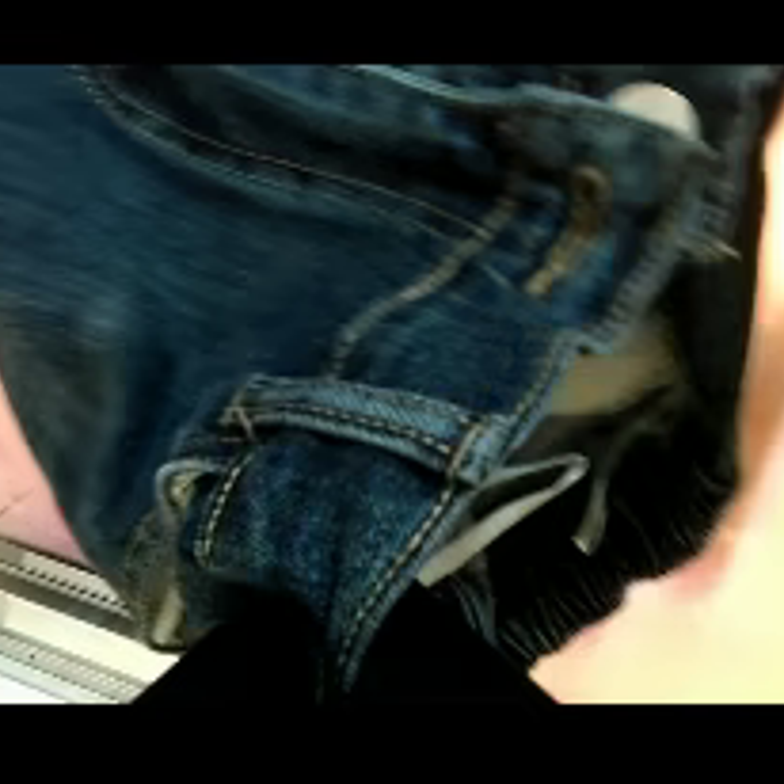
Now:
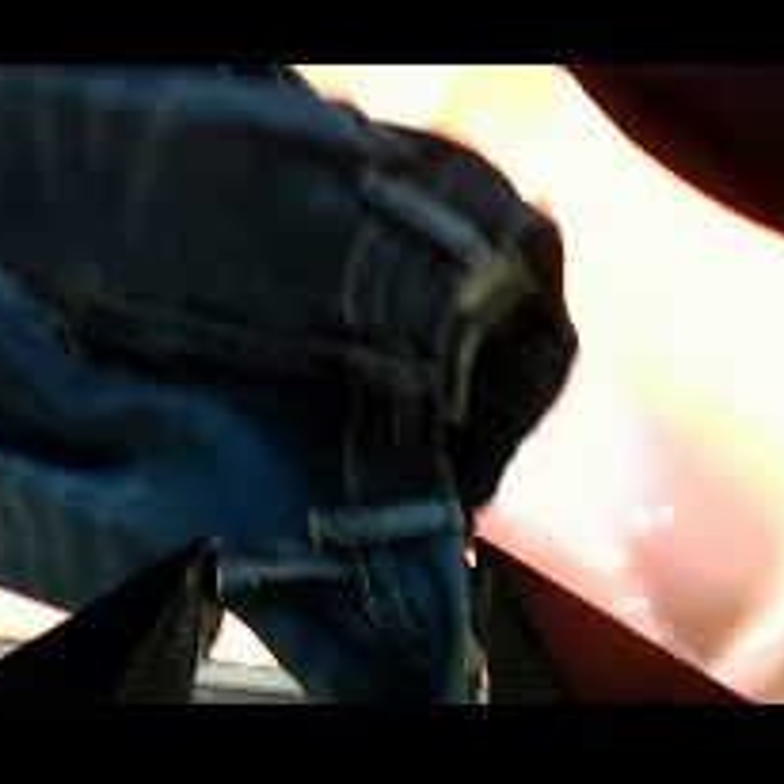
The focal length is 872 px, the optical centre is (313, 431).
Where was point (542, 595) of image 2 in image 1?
on the gripper
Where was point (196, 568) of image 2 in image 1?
on the gripper
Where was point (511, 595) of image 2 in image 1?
on the gripper
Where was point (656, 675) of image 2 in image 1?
on the gripper
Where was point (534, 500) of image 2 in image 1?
[744, 618]
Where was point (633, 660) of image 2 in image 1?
on the gripper
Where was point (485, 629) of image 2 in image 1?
on the gripper
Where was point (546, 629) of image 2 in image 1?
on the gripper
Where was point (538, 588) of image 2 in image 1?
on the gripper
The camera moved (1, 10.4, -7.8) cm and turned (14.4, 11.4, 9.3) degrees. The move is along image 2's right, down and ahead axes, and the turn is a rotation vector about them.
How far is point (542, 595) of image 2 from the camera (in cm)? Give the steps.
Match in image 1: it moves with the camera, so can't triangulate
Estimated depth ≈ 16.3 cm
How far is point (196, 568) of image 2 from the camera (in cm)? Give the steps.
Match in image 1: it moves with the camera, so can't triangulate
Estimated depth ≈ 18.0 cm
